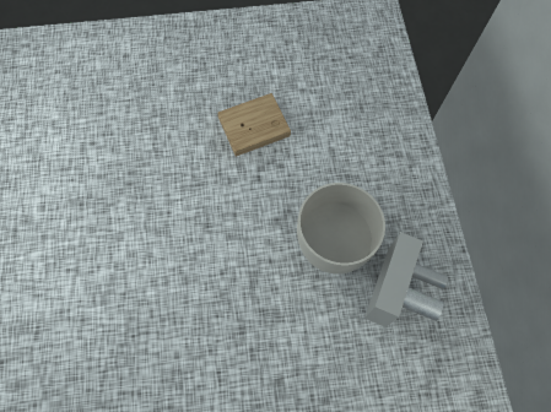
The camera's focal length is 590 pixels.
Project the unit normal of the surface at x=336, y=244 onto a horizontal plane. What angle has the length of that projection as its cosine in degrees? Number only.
90
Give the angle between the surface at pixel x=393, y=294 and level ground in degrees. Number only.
0
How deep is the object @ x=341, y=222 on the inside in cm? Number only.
6.2
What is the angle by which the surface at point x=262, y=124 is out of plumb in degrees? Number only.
90
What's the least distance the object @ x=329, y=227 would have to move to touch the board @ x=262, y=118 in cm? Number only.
12.2
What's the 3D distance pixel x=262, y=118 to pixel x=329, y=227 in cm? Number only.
20.4
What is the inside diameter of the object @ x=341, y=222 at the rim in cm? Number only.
11.3
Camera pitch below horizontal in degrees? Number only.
69
